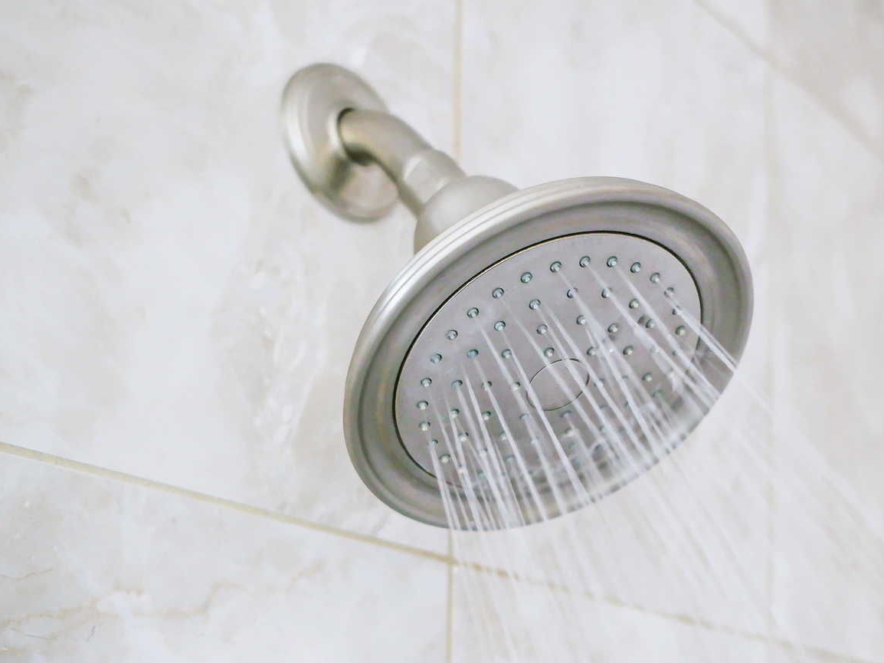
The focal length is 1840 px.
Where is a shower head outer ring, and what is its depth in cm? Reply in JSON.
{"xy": [493, 247], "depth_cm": 60.1}
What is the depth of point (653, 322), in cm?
65.4
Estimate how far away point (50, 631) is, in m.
0.640
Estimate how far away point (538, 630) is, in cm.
81.6
